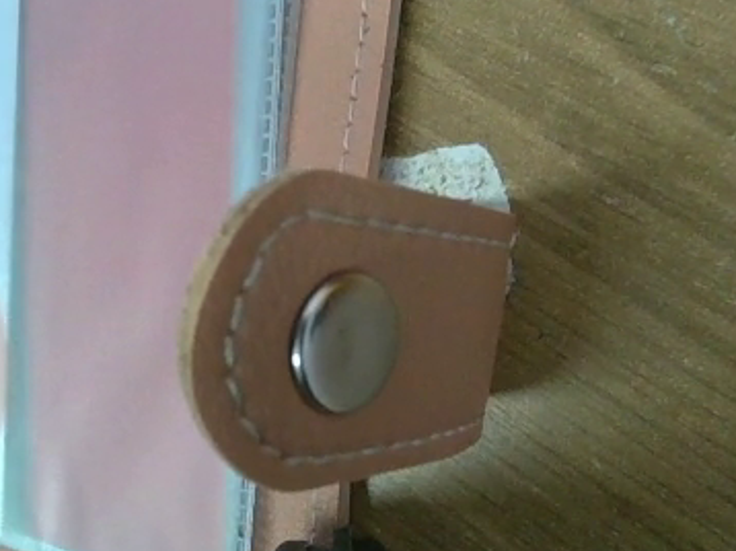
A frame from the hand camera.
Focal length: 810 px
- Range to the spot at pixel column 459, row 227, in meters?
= 0.071
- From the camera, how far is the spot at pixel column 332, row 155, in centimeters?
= 9.0
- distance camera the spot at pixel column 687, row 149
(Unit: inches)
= 3.1
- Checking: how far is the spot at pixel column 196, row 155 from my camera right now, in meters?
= 0.095
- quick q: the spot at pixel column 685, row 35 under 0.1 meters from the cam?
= Yes
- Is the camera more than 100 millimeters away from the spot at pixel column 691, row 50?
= No
